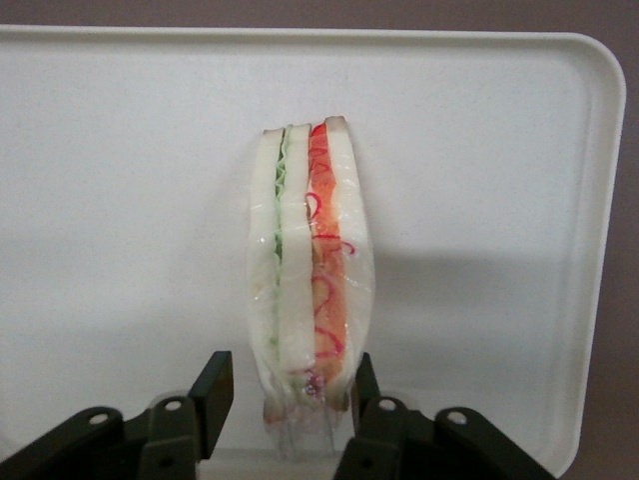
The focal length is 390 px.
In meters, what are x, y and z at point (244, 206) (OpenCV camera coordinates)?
(-0.045, -0.022, 0.223)

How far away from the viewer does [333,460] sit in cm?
24.8

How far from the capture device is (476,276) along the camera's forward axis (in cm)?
22.8

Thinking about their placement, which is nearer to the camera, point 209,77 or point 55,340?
point 209,77

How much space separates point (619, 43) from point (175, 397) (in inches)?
10.70

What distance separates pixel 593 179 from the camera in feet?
0.715

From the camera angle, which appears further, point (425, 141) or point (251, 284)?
point (425, 141)

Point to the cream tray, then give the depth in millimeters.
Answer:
(120, 200), 223 millimeters

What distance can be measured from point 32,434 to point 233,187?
0.206 metres

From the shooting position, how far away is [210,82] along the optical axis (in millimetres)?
212

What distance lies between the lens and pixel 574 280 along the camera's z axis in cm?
22.8

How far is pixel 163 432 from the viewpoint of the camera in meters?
0.102

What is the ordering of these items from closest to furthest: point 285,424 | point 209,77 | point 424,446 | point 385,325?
point 424,446 < point 285,424 < point 209,77 < point 385,325

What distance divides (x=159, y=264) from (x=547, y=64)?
0.246 metres

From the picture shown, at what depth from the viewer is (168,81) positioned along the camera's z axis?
8.36 inches

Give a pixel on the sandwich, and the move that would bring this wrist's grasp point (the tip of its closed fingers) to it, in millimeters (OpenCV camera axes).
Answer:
(310,270), offset (8, -43, -18)

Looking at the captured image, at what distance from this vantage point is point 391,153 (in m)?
0.217

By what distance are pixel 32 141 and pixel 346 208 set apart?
18.8 centimetres

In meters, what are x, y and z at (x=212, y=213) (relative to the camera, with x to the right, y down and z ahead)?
(-0.064, -0.018, 0.224)
